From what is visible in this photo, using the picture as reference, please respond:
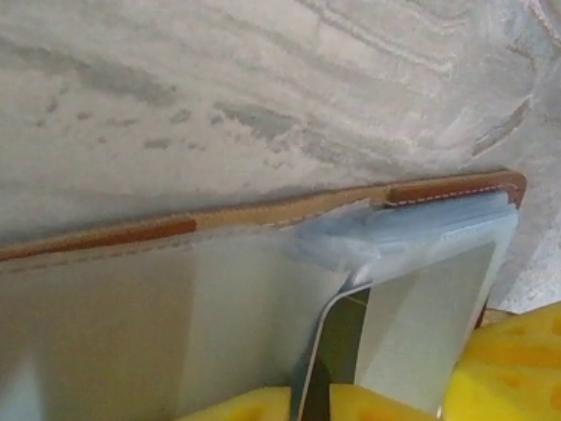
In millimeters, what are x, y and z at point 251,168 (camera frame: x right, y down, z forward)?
(-4, -6, 79)

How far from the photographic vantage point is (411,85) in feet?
0.321

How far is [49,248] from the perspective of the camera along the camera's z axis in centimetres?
6.2

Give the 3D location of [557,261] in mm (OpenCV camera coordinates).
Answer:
(98, 18, 203)

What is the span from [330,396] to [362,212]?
0.103 feet

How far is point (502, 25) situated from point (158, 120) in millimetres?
77

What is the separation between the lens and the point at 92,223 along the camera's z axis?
0.215ft

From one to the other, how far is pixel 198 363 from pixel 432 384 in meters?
0.066

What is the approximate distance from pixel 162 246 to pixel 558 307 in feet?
0.384

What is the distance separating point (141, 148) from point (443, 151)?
0.224 ft

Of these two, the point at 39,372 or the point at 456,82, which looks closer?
the point at 39,372

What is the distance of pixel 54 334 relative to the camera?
0.065 meters

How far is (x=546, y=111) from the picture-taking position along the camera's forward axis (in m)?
0.143

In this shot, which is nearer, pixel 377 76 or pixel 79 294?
pixel 79 294

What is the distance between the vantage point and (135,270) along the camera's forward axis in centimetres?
6.9

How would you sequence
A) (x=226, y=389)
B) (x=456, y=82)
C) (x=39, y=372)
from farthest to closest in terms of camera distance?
(x=456, y=82) → (x=226, y=389) → (x=39, y=372)

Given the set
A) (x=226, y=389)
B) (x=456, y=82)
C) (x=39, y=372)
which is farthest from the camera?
(x=456, y=82)

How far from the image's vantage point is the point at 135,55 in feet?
0.200

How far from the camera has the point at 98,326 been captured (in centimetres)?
6.8

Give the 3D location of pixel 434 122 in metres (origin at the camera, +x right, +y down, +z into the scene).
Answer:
(0.029, -0.017, 0.108)

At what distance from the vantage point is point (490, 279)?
5.22 inches

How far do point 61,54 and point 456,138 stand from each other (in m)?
0.083

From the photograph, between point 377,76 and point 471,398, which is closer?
point 377,76
